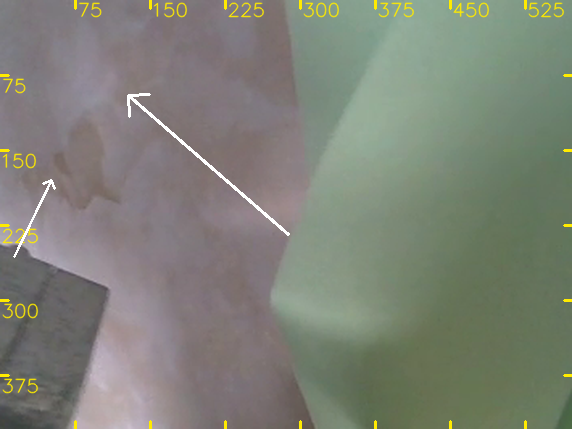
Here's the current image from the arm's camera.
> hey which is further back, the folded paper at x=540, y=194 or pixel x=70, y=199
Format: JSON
{"value": "pixel x=70, y=199"}
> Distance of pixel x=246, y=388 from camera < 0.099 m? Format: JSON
{"value": false}
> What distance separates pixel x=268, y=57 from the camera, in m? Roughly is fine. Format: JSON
{"value_m": 0.13}
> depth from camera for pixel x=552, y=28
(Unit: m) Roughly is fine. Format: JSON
{"value_m": 0.07}
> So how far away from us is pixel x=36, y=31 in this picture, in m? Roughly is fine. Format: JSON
{"value_m": 0.21}
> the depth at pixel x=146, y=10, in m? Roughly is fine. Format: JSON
{"value_m": 0.16}
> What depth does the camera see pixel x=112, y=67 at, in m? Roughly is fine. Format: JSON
{"value_m": 0.17}
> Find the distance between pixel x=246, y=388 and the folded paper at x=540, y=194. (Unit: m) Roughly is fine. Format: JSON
{"value_m": 0.10}
